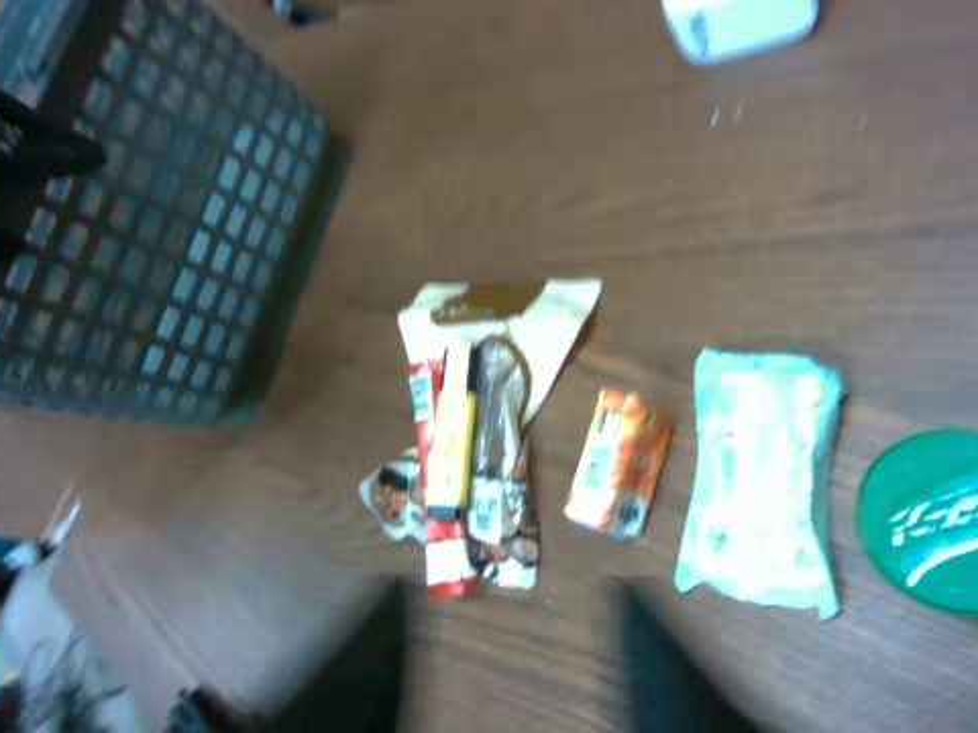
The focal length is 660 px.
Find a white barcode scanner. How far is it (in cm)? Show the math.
Position in the image: (722, 29)
Edge pixels: (673, 32), (807, 32)
Apparent size = 807 - 673 = 134 px
Real size: about 8.4 cm
Depth = focal length * real size / apparent size = 660 * 8.4 / 134 = 41.4 cm
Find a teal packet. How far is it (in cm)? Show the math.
Position in the image: (767, 396)
Edge pixels: (755, 601), (779, 356)
Apparent size = sqrt((779 - 755)^2 + (601 - 356)^2) = 246 px
Real size: about 12.4 cm
Depth = focal length * real size / apparent size = 660 * 12.4 / 246 = 33.3 cm
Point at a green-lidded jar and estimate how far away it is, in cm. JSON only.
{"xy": [962, 512], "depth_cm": 23.0}
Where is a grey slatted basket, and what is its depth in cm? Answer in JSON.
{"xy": [133, 316], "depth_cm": 54.7}
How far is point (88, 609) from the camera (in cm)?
75.6
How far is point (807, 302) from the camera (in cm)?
36.9
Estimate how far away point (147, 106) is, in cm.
52.9
